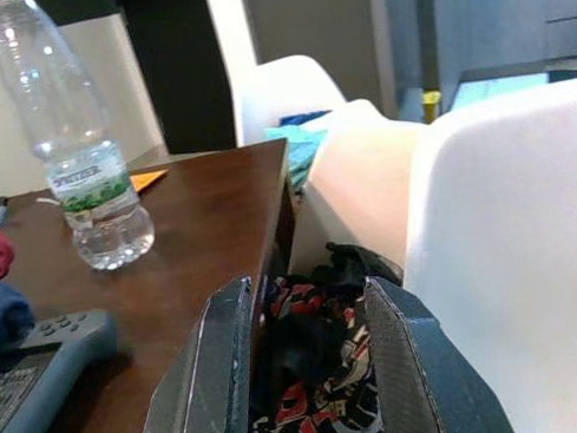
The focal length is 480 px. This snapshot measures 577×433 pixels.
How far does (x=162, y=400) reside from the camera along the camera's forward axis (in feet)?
0.23

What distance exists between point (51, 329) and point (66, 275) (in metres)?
0.19

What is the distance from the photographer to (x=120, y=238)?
1.600ft

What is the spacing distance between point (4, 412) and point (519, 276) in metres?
0.43

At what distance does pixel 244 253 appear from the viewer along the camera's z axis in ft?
1.52

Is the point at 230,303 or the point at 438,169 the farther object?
the point at 438,169

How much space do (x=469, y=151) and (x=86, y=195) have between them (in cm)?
36.2

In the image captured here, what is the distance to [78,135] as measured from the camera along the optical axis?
437 millimetres

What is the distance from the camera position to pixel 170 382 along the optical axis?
7.3cm

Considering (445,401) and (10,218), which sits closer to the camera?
(445,401)

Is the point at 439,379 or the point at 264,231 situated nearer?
the point at 439,379

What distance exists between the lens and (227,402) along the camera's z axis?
69 mm

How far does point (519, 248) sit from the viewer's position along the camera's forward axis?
0.46 meters

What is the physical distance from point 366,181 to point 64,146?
0.39 metres

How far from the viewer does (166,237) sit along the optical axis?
54.2 centimetres

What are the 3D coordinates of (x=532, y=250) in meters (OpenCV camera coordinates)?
(0.229, 0.032, 0.460)

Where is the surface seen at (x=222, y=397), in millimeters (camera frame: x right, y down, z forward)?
(-10, 27, 70)
